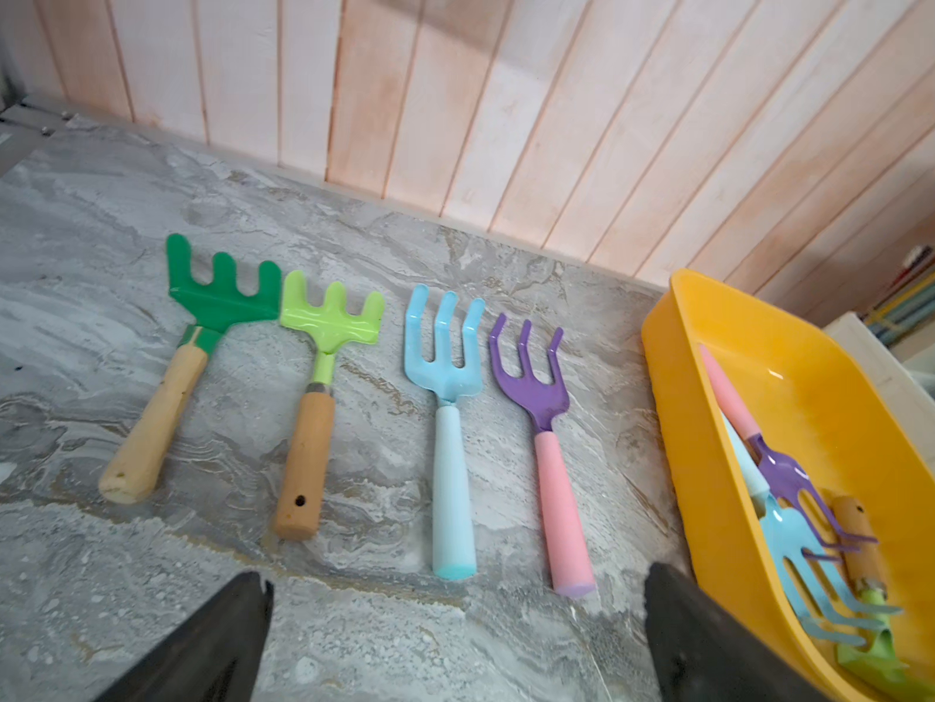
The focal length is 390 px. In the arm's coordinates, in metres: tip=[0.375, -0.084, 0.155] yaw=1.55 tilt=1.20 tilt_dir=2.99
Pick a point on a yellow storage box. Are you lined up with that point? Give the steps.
Yellow storage box: pixel (688, 438)
Going straight down, the gripper lands at: (362, 654)
Offset right in the image ≈ 0.231 m
Offset up in the image ≈ 0.135 m
Image right, in the arm's axes = (cos(yaw), sin(yaw)) = (cos(1.55), sin(1.55)) = (0.021, 1.000)
Image up, in the arm's axes = (-sin(yaw), cos(yaw)) = (-1.000, 0.021)
Move = offset right × image right + offset up × image up = 0.231 × (0.021, 1.000) + 0.135 × (-1.000, 0.021) = (-0.130, 0.234) m
Target = tip + move = (0.375, -0.084) + (-0.130, 0.234) = (0.245, 0.150) m
Distance to move = √((-0.130)² + 0.234²) = 0.268 m
Lined up (within 0.02 m)? 0.268 ≥ 0.02, so no
